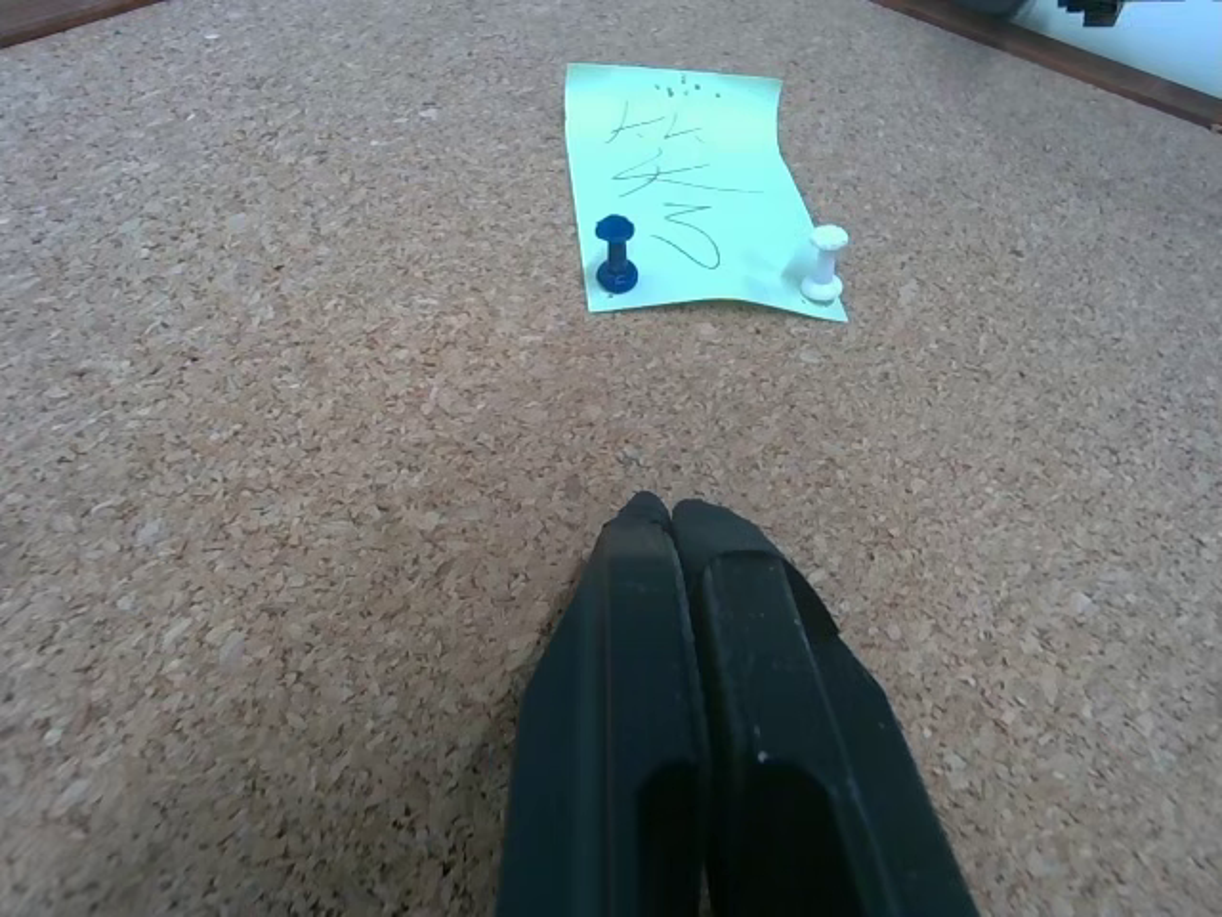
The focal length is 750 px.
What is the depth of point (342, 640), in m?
0.09
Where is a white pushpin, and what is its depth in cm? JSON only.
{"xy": [821, 287], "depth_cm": 14.4}
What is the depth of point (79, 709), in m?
0.08
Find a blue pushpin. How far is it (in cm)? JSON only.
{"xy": [617, 272], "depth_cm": 13.5}
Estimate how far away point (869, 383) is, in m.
0.13
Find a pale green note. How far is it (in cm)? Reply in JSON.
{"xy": [673, 148], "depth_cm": 17.1}
